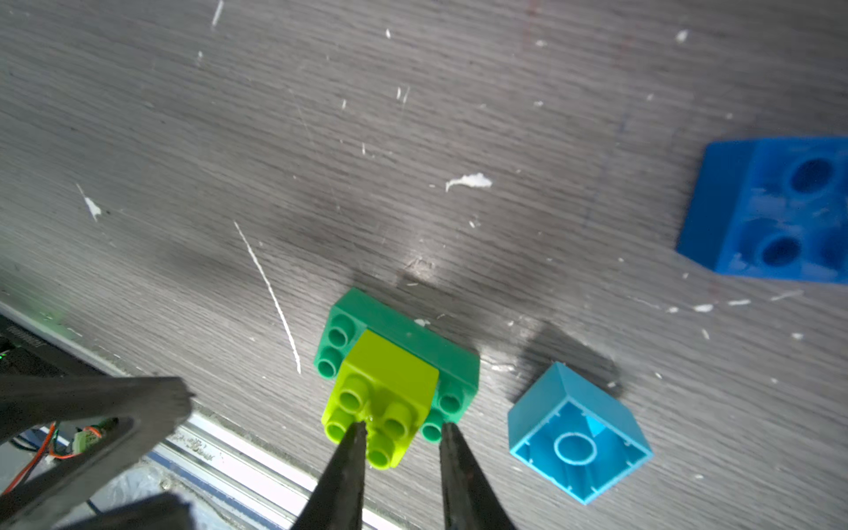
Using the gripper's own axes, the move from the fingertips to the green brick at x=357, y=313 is 21 millimeters to the left, 20 millimeters up and 35 millimeters forward.
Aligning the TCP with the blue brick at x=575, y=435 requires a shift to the right.
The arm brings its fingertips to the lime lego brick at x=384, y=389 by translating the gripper 9 millimeters to the left, 11 millimeters up and 8 millimeters forward.
